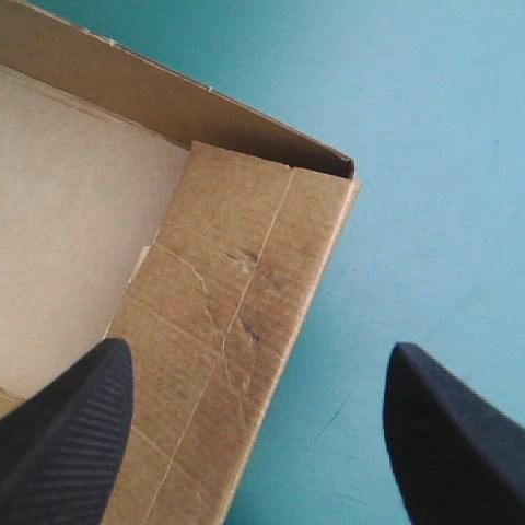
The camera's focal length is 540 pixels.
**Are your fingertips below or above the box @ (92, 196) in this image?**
The fingertips appear below the box @ (92, 196) in the image.

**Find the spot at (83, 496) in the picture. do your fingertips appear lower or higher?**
The fingertips are higher in the picture.

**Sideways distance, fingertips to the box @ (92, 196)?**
It's 10 cm left.

